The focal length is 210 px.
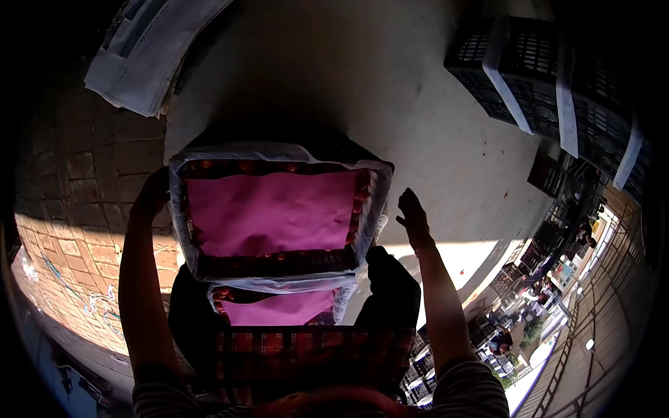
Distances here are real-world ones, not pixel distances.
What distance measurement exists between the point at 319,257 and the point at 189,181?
1.374 feet

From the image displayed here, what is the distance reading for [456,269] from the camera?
1.508 metres

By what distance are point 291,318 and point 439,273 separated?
1.705ft

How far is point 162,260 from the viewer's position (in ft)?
2.337

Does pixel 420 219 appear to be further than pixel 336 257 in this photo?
No

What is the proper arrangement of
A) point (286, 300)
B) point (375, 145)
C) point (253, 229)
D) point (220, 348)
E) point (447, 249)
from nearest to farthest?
point (220, 348)
point (253, 229)
point (286, 300)
point (375, 145)
point (447, 249)

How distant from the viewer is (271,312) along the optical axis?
624mm

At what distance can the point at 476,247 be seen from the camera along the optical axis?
146.5 centimetres

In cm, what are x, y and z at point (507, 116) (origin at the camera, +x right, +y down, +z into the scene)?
(85.2, -49.1, 68.8)

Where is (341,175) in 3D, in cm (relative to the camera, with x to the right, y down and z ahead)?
(2.1, -9.5, 48.3)

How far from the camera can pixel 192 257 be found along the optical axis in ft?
1.474

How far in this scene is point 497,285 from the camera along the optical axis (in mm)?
2143

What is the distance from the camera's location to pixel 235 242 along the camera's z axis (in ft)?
1.610

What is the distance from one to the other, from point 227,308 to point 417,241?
0.589 m

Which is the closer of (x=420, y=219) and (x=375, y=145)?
(x=420, y=219)

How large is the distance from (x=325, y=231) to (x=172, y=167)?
15.70 inches

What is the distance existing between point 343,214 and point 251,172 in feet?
0.817

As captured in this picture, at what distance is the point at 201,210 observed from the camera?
15.79 inches

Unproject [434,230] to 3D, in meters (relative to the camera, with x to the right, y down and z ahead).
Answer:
(0.598, 0.079, 1.158)

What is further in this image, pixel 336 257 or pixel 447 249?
pixel 447 249

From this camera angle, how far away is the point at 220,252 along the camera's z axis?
48.4 centimetres

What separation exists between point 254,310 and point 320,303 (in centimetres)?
22.6

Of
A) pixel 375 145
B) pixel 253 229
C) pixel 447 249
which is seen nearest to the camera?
pixel 253 229
